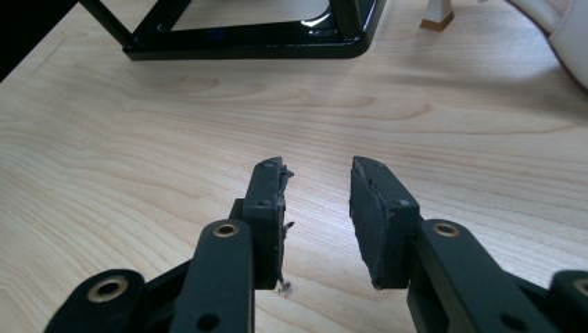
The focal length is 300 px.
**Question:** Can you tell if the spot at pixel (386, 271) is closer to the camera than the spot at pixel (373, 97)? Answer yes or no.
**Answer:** yes

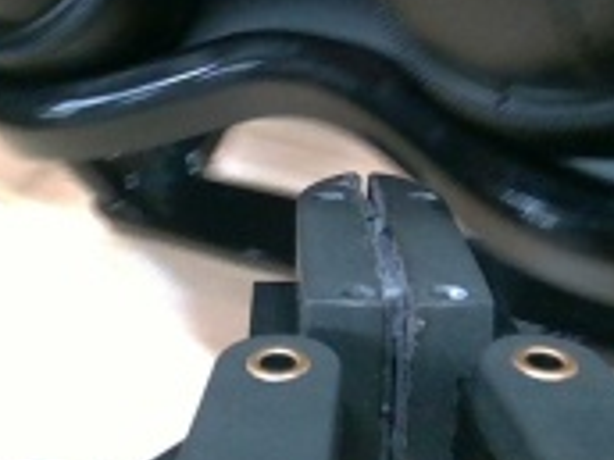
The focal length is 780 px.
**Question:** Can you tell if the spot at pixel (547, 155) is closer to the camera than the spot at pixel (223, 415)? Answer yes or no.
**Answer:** no

